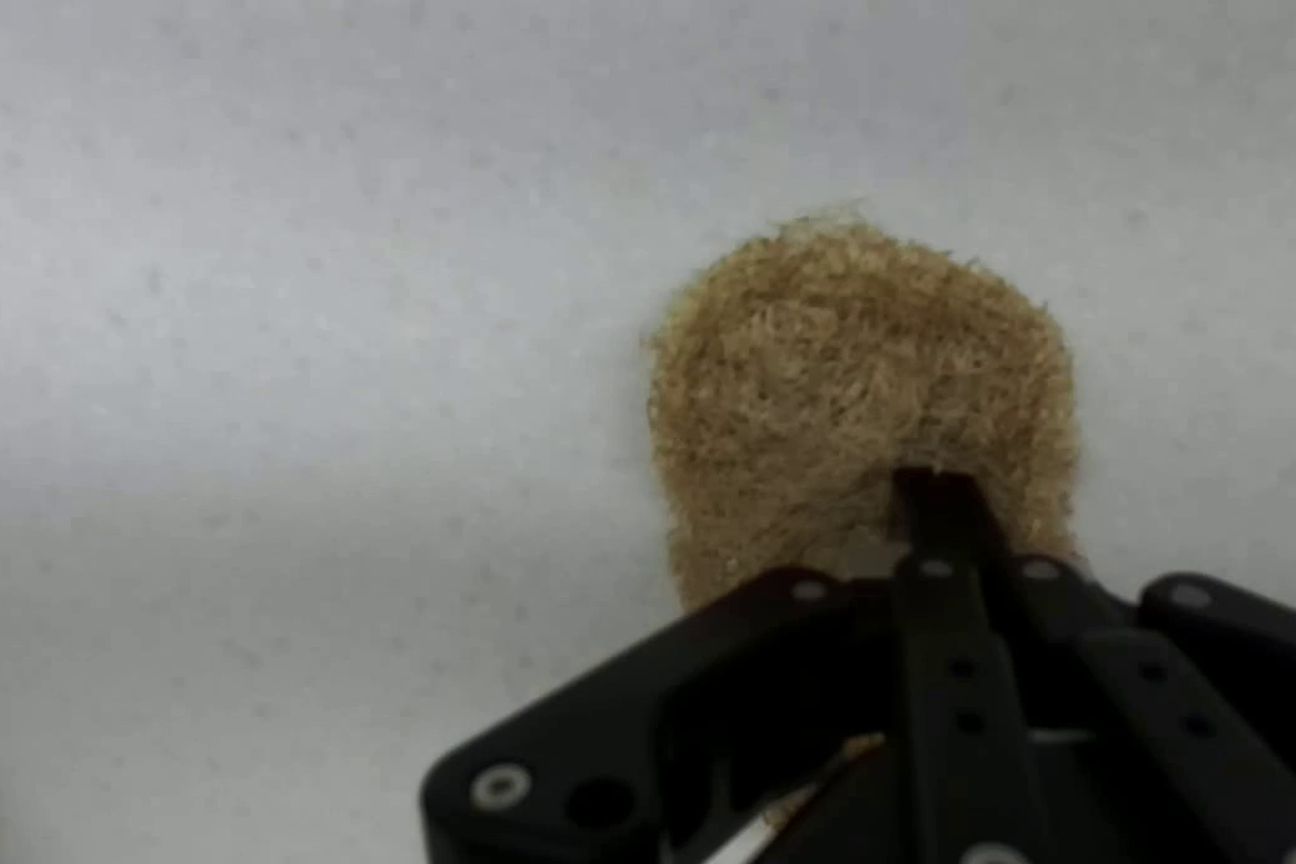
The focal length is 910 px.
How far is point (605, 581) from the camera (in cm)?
19.5
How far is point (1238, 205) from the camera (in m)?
0.16
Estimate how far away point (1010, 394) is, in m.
0.17
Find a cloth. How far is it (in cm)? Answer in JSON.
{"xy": [820, 389], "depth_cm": 16.8}
